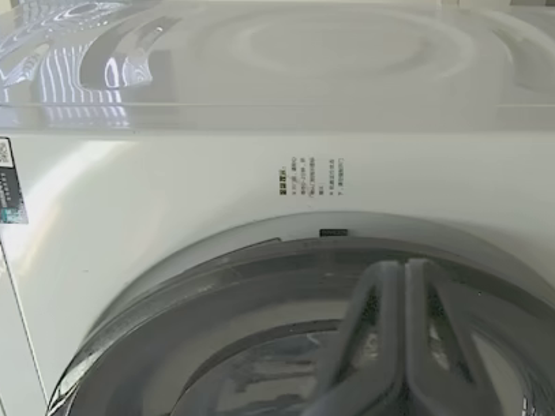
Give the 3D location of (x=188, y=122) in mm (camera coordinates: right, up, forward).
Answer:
(-56, 56, 435)

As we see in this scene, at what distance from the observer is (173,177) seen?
438 mm

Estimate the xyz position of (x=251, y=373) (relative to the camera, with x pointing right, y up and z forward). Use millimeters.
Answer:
(-19, -126, 533)

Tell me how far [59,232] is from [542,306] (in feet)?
1.05

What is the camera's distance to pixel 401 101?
1.455 feet

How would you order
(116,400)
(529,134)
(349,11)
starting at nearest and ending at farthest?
(529,134)
(116,400)
(349,11)

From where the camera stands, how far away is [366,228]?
1.416ft

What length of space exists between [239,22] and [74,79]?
0.511ft

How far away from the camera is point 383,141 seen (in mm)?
414

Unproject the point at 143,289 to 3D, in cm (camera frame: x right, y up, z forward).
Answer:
(-8.7, -5.3, 46.4)

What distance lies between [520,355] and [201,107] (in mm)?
276

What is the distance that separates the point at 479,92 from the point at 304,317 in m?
0.20

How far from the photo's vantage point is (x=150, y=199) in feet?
1.47

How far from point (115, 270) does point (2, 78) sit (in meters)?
0.17

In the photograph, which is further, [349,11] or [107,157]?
[349,11]

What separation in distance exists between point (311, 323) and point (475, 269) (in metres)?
0.12

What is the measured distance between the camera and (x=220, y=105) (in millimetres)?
453

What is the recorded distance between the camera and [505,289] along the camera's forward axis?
416mm

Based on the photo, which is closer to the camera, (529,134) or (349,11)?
(529,134)

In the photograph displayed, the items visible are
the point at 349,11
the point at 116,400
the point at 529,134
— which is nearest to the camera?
the point at 529,134

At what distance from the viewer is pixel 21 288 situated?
0.50 m

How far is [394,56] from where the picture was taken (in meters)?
0.51
